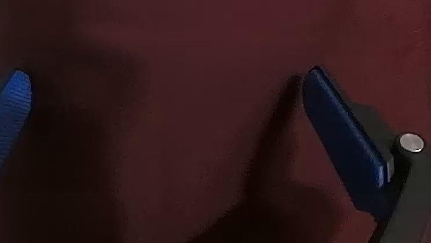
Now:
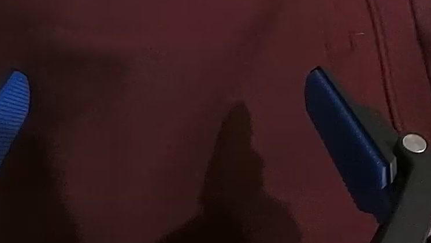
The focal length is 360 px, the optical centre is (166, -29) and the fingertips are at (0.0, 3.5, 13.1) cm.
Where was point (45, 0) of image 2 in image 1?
out of view
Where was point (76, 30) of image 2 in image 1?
[121, 19]
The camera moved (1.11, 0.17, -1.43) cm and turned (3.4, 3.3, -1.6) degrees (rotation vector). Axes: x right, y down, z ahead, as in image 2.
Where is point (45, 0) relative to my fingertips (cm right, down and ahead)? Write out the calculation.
Same point in image 1: out of view, so can't triangulate
Depth ≈ 15.2 cm
Right of the camera ≈ -5.4 cm
Down from the camera ≈ 1.3 cm
From the fingertips = (right, down, depth) - fingertips = (-5.4, 1.3, 15.2) - (0.0, 3.5, 13.1) = (-5.4, -2.2, 2.1) cm
Would closing now pinch that exact spot? no
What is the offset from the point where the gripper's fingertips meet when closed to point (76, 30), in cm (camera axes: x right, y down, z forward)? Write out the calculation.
Same point in image 1: (121, 19)
Lens distortion: too large to triangulate
Depth ≈ 14.8 cm
Right of the camera = (x - centre x) * depth / focal length = (76 - 166) * 14.8 / 360 = -3.7 cm
Down from the camera = (y - centre y) * depth / focal length = (30 - (-29)) * 14.8 / 360 = 2.4 cm
From the fingertips = (right, down, depth) - fingertips = (-3.7, 2.4, 14.8) - (0.0, 3.5, 13.1) = (-3.7, -1.1, 1.7) cm
Would closing now pinch that exact spot? no
